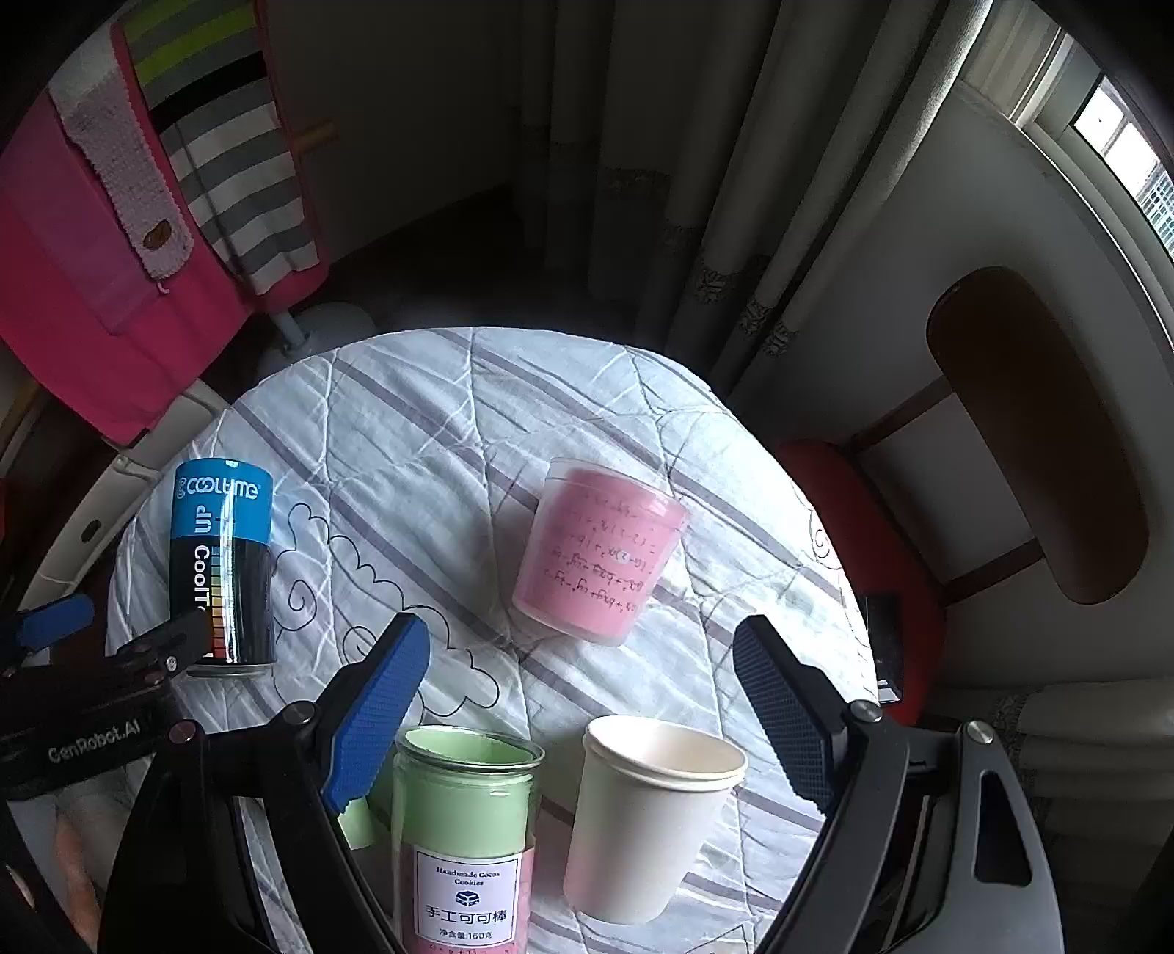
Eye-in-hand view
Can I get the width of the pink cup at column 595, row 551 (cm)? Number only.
5.9
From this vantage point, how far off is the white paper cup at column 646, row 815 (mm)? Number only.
142
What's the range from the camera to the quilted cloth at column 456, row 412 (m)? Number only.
0.250
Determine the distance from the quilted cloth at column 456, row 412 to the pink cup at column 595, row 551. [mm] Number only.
126
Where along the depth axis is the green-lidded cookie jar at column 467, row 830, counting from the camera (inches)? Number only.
5.5
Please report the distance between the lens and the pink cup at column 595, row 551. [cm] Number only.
18.0
